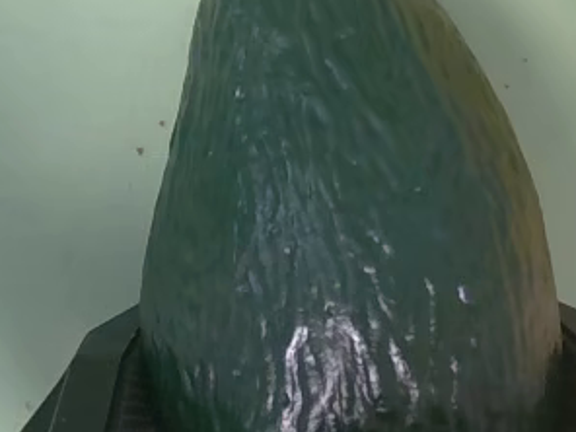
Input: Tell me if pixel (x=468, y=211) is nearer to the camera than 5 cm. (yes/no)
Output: no
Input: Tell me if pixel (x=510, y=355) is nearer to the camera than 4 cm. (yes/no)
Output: no
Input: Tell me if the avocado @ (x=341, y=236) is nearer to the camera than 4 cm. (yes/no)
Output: no
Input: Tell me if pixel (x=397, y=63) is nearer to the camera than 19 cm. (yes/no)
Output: yes
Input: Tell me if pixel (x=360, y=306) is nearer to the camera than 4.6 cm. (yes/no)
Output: no
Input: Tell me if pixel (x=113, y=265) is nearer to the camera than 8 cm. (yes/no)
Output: no
